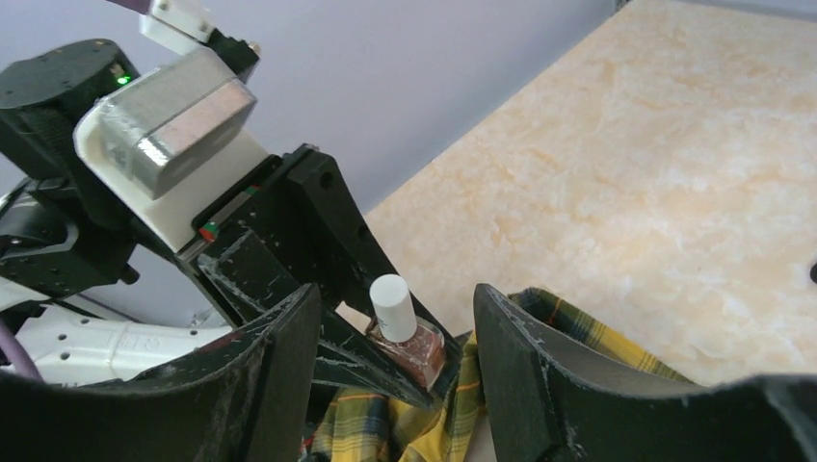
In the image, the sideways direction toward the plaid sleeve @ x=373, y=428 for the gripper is left.
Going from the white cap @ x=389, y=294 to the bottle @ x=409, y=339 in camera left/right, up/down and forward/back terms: 1 cm right, 2 cm down and 2 cm forward.
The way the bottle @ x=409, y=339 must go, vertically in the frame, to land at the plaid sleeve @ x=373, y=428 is down.
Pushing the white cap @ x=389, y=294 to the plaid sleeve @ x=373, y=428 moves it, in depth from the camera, farther
